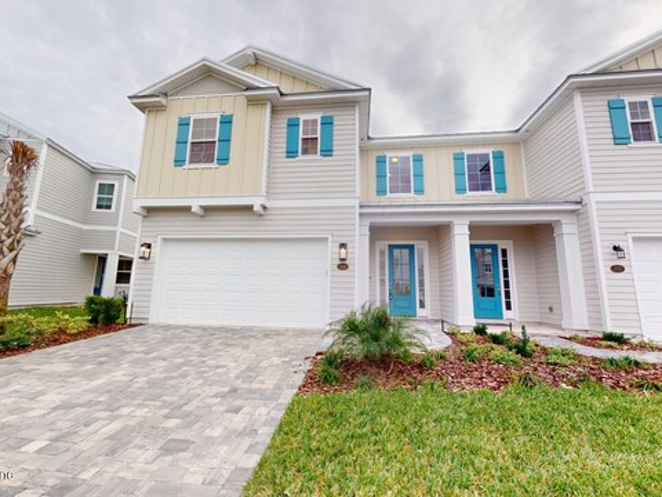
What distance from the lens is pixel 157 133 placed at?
27.1 ft

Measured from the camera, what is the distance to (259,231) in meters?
7.88

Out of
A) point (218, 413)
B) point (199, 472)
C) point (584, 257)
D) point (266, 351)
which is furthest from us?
point (584, 257)

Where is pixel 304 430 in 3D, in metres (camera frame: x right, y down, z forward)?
(-0.24, 1.60, 2.64)

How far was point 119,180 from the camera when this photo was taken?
14.0 metres

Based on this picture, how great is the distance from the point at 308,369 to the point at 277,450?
2.12 metres

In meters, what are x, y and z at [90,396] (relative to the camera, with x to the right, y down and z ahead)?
(-2.68, 1.65, 3.28)

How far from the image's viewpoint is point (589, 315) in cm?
725

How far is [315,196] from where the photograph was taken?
7.90m

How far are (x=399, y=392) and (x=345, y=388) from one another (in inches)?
25.9

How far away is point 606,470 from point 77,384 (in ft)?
17.2

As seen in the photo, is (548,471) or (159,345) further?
(159,345)

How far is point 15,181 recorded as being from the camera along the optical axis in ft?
19.9

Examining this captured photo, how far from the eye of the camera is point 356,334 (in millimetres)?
4230

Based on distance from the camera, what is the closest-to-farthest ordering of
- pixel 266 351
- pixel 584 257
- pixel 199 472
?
pixel 199 472
pixel 266 351
pixel 584 257

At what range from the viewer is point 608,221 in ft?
23.5

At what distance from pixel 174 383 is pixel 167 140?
697 cm

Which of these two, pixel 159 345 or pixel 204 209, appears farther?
pixel 204 209

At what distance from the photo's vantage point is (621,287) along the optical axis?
6943mm

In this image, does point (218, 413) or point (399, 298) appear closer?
point (218, 413)

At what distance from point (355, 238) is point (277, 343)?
10.5 ft

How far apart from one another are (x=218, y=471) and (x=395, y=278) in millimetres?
7918

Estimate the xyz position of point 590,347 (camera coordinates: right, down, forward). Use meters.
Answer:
(5.06, 1.92, 5.90)
